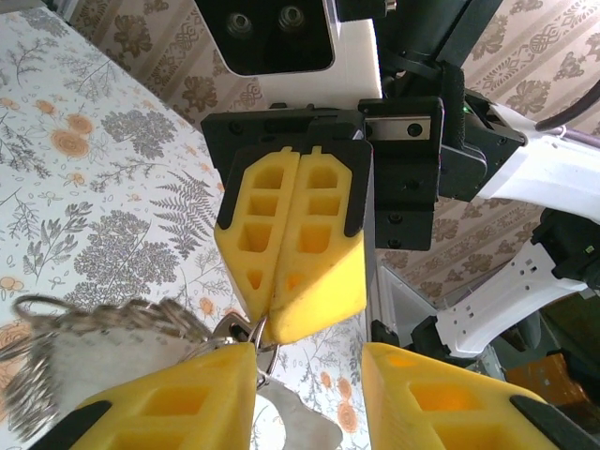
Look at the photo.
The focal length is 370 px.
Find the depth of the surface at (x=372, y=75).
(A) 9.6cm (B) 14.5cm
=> (B)
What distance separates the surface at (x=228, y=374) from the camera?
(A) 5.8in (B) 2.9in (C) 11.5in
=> (B)
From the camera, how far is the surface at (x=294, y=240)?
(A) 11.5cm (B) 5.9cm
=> (A)
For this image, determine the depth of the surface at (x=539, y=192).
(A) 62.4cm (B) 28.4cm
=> (B)
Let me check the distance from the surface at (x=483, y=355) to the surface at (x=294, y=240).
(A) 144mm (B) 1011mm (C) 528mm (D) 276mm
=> (B)
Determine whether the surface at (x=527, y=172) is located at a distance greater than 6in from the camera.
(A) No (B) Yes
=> (B)
